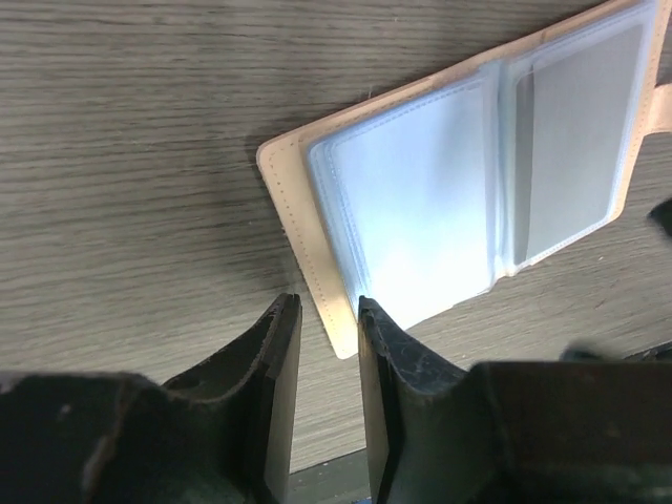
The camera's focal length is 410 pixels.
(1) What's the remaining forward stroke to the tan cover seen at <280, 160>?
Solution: 2.0cm in the pointing direction.
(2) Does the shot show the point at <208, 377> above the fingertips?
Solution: No.
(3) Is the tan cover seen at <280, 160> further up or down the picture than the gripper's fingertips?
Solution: The tan cover seen at <280, 160> is further up in the picture.
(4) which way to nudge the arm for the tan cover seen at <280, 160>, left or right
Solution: I'm going with left.
